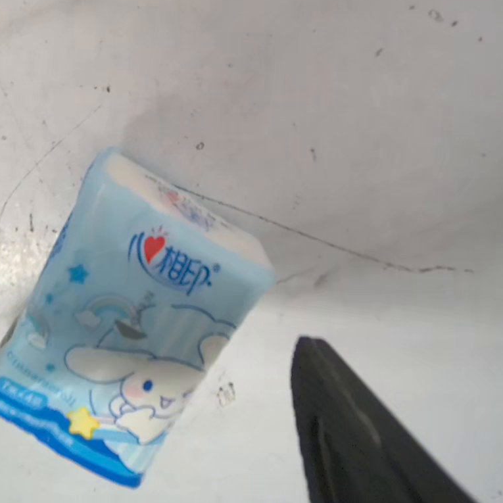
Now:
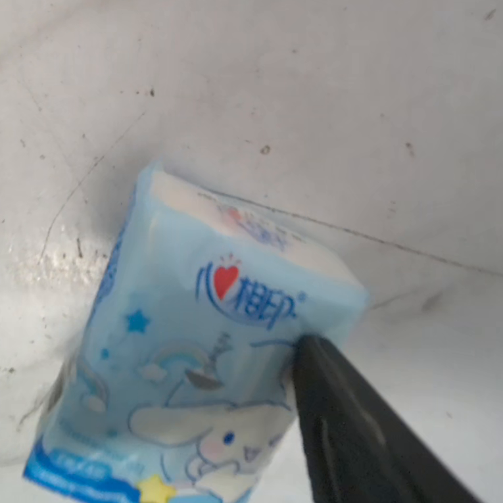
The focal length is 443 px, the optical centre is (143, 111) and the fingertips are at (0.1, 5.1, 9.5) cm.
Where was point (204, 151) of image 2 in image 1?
[148, 143]
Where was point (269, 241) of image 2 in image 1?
[197, 221]
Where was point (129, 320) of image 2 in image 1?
[72, 272]
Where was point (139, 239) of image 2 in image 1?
[87, 206]
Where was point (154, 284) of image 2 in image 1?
[95, 243]
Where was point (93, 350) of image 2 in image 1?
[41, 295]
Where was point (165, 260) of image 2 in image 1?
[106, 224]
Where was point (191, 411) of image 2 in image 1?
[117, 355]
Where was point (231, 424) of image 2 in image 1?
[150, 373]
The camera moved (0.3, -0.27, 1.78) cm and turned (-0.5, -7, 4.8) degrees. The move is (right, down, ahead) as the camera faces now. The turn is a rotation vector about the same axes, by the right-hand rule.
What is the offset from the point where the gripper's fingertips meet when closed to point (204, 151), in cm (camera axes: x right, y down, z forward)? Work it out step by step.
Same point in image 1: (148, 143)
Lens distortion: small
With the camera's turn undone = (148, 143) rotated by (0.5, 7, -4.8) degrees = (205, 137)
Disparity in y = 137 - 151 = -14 px
Pixels from centre = 137 - 111 = 26 px
Depth = (focal length * move down - pixels from centre * move ahead) / disparity = (443 * (-0.27) - 26 * 1.78) / (-14) = (-119.61 - 46.28) / (-14) = -165.89 / (-14) = 11.8 cm
Right of the camera = (x - centre x) * depth / focal length = (204 - 143) * 11.8 / 443 = 1.6 cm
Down from the camera = (y - centre y) * depth / focal length = (151 - 111) * 11.8 / 443 = 1.1 cm
From the fingertips = (right, down, depth) - fingertips = (1.6, 1.1, 11.8) - (0.1, 5.1, 9.5) = (1.5, -4.0, 2.3) cm
Would the fingertips close on that exact spot? no
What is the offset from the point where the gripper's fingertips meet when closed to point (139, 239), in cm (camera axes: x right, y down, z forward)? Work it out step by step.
Same point in image 1: (87, 206)
Lens distortion: small
With the camera's turn undone = (87, 206) rotated by (0.5, 7, -4.8) degrees = (149, 203)
Disparity in y = 203 - 239 = -36 px
Pixels from centre = 203 - 111 = 92 px
Depth = (focal length * move down - pixels from centre * move ahead) / disparity = (443 * (-0.27) - 92 * 1.78) / (-36) = (-119.61 - 163.76) / (-36) = -283.37 / (-36) = 7.9 cm
Right of the camera ≈ -0.1 cm
Down from the camera ≈ 2.1 cm
From the fingertips = (right, down, depth) - fingertips = (-0.1, 2.1, 7.9) - (0.1, 5.1, 9.5) = (-0.2, -3.0, -1.6) cm
Would the fingertips close on that exact spot? no
